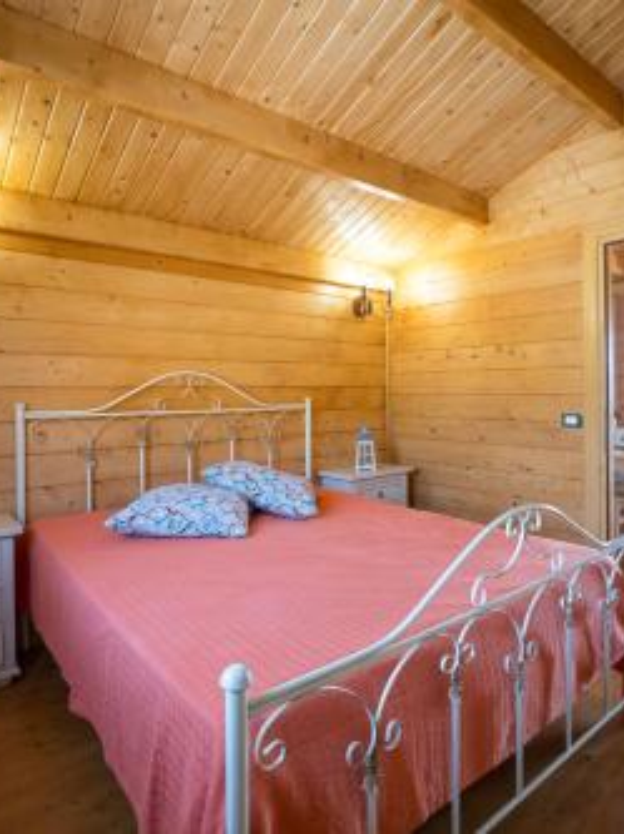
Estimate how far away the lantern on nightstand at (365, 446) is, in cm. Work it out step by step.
Edge pixels: (364, 426), (364, 473)
Physical size: about 33.3 cm
Size in the image = 473 - 426 = 47 px
Focal length: about 570 px
Distance from the camera = focal length * physical size / size in the image = 570 * 33.3 / 47 = 403.9 cm
